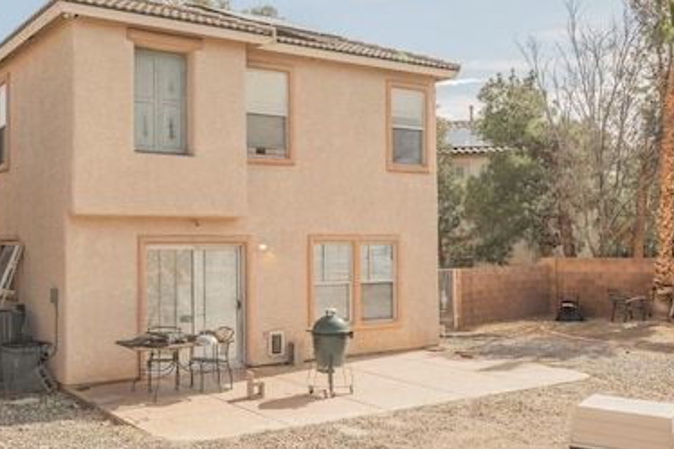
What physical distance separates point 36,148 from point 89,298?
10.1ft

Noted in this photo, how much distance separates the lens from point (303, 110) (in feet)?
47.4

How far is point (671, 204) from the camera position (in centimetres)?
2188

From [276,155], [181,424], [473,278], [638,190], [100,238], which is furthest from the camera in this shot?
[638,190]

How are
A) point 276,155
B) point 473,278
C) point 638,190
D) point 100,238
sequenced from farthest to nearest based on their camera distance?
point 638,190 > point 473,278 > point 276,155 > point 100,238

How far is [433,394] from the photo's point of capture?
11.8 meters

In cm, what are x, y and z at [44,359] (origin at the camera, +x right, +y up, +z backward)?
(-503, -233, -1193)

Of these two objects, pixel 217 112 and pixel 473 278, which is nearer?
pixel 217 112

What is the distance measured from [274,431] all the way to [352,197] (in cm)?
679

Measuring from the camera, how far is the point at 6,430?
9.04 meters

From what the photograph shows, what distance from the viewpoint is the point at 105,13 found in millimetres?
11223

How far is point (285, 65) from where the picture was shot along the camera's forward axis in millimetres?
14173

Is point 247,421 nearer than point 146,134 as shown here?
Yes

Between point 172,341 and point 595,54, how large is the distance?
66.3 ft

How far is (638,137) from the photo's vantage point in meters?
25.8

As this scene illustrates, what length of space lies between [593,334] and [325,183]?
9.10 m

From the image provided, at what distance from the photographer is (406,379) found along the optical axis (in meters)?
13.0

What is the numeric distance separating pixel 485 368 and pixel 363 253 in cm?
335

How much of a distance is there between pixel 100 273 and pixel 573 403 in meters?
7.76

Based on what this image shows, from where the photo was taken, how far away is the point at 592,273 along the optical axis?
23424mm

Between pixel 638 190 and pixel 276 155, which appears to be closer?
pixel 276 155

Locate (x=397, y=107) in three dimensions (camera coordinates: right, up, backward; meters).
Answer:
(1.29, 2.57, -16.01)

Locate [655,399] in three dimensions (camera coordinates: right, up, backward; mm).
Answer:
(4868, -2700, -11678)
